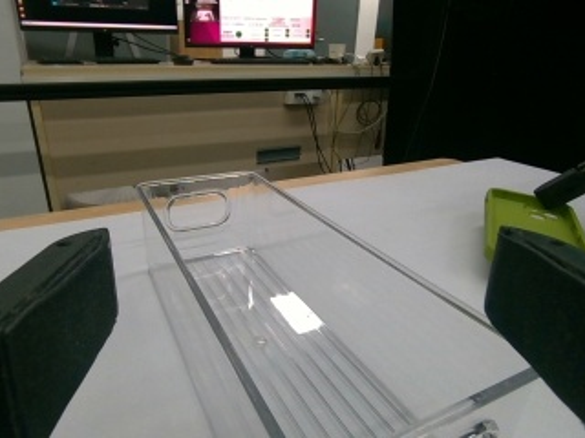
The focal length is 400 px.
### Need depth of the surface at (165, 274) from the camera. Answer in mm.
approximately 234 mm

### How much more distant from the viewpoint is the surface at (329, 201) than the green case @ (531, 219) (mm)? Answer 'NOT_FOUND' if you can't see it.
approximately 98 mm

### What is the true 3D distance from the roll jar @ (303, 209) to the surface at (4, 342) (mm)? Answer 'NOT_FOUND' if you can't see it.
NOT_FOUND

